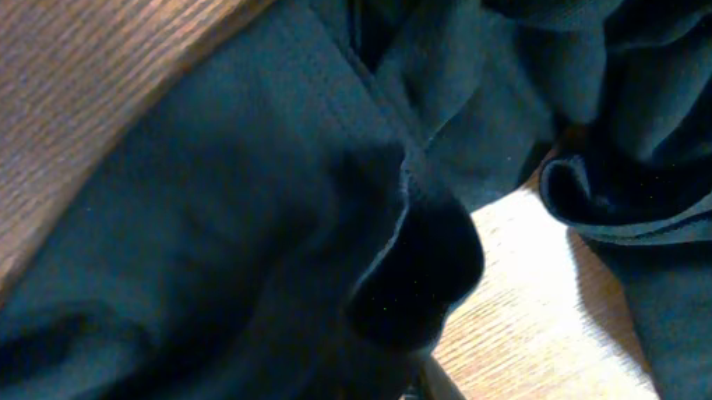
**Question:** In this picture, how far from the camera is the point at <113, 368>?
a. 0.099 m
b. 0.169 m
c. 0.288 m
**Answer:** b

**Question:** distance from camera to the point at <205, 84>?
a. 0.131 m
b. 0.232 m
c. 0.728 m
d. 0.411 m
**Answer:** a

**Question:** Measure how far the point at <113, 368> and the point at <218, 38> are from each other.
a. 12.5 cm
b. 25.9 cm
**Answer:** a

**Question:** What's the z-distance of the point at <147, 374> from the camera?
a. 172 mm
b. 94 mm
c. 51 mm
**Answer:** a

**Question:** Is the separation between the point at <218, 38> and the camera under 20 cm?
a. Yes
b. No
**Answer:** a

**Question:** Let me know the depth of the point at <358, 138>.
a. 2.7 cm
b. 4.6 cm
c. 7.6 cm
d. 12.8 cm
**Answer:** d

